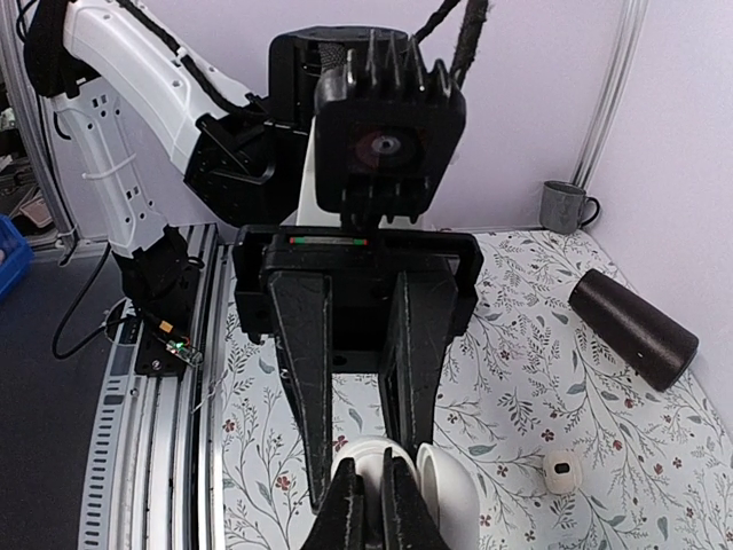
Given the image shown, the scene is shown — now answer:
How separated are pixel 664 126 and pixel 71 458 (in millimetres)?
988

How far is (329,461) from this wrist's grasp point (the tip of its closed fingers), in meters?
0.02

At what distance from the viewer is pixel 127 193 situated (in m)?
0.35

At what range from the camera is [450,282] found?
0.14m

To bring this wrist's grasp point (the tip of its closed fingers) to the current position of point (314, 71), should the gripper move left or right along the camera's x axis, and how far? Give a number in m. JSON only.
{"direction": "left", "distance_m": 0.027}

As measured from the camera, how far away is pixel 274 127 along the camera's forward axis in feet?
0.67

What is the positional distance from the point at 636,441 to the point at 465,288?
1.470 feet

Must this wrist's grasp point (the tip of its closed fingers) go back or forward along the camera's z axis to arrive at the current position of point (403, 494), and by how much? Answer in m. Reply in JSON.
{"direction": "back", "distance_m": 0.020}

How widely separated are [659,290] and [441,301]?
648mm

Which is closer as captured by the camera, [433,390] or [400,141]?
[400,141]

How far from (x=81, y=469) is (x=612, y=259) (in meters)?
0.92

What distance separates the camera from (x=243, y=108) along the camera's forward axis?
23.7 centimetres

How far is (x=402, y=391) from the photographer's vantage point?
11.9 centimetres

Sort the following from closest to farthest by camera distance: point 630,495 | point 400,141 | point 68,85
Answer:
point 400,141 < point 68,85 < point 630,495

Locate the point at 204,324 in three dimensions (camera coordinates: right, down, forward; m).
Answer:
(-0.226, 0.072, 0.505)

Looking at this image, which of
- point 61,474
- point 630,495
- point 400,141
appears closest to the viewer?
point 400,141

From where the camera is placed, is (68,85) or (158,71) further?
(68,85)

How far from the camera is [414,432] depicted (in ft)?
0.36

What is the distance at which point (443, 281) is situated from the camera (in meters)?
0.14

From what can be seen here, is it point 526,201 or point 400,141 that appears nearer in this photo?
point 400,141

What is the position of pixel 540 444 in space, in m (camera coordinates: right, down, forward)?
(0.205, 0.204, 0.405)

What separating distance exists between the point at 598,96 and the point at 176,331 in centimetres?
81.9

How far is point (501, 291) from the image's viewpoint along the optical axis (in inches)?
23.35

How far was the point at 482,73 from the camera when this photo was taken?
56.5cm

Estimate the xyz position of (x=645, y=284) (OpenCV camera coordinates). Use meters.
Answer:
(0.508, 0.022, 0.591)

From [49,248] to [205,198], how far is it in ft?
2.05

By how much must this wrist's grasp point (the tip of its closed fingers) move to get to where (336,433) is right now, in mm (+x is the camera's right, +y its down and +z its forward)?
(-37, 126, 315)
